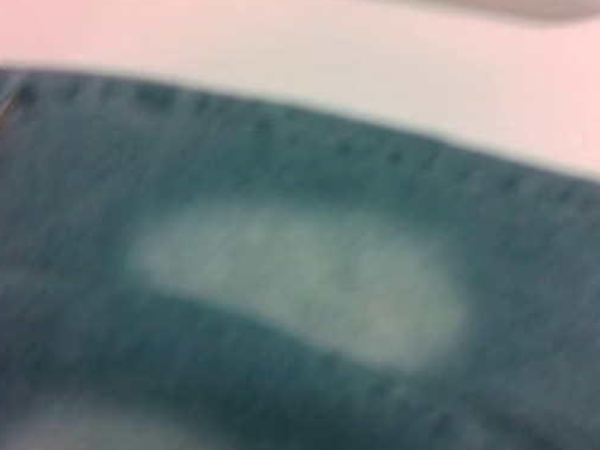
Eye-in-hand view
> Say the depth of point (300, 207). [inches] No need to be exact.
15 in
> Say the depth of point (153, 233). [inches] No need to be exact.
15 in
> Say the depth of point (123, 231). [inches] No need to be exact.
15 in
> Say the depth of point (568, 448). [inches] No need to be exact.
12 in
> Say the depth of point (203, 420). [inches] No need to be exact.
12 in
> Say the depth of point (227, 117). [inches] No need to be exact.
17 in
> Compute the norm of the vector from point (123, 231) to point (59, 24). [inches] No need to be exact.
7 in
